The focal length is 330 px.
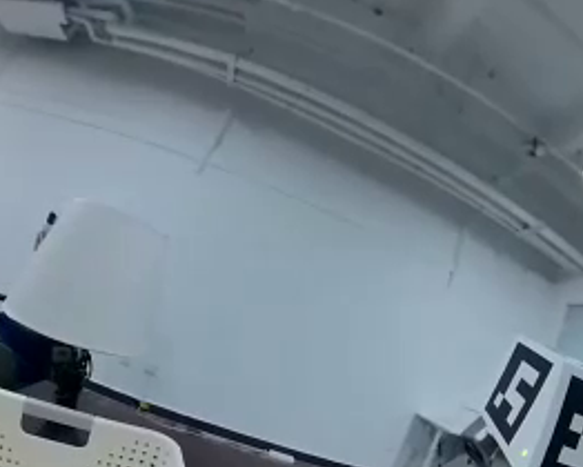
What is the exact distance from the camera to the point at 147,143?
2.895m

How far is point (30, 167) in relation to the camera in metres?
2.696

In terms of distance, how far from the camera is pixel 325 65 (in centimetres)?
304.3

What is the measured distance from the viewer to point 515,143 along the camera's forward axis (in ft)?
9.327

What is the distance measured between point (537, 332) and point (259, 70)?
359.4 cm

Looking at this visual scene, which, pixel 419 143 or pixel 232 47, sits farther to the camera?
pixel 232 47

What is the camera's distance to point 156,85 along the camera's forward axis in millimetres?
3052

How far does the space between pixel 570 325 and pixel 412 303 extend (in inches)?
67.40

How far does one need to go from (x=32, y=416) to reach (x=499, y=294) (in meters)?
3.633

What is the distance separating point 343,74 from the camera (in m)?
3.042

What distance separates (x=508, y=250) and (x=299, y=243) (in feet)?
7.226

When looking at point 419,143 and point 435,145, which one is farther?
point 435,145

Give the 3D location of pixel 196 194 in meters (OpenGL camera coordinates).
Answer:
(-0.780, 0.339, -2.837)

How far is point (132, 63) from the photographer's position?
308.2cm

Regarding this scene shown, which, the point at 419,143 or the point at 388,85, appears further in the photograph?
the point at 388,85

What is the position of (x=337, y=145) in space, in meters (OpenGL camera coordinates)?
(0.407, 0.813, -3.146)

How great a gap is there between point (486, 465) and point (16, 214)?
350.8 cm

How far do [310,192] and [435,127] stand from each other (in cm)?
131.3

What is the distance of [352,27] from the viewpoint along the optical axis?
2132mm

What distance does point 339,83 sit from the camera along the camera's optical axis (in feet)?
9.919

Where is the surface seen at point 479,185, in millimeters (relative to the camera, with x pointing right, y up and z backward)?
(1501, 453, -2573)
